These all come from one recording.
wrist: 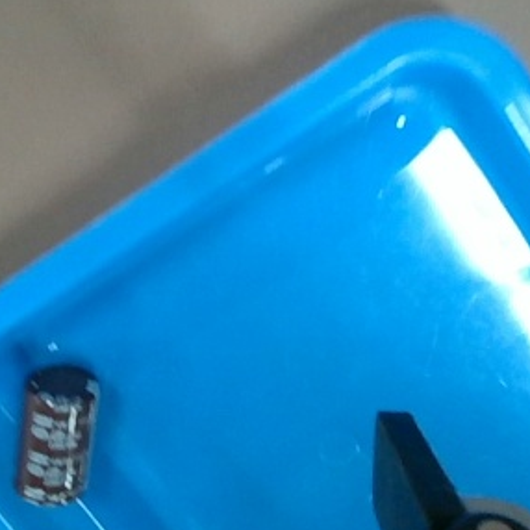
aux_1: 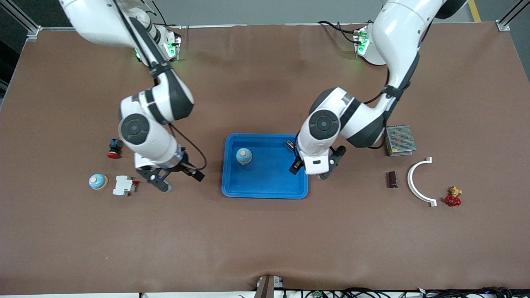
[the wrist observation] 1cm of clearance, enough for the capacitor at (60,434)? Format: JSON {"answer": false}
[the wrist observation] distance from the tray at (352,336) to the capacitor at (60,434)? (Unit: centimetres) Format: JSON {"answer_cm": 11.8}
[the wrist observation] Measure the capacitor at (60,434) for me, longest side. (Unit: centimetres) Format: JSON {"answer_cm": 5.2}
